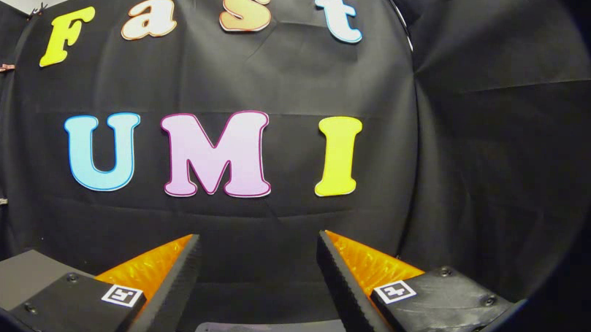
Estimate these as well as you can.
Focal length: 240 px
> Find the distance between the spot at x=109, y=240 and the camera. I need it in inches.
25.8 inches
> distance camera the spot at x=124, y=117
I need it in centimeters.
63.2 centimeters
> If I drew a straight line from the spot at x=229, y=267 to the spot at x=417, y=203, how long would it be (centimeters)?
75.4 centimeters
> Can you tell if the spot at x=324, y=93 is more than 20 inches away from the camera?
Yes
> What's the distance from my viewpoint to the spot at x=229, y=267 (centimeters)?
77.0 centimeters
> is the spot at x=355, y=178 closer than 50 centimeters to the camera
No
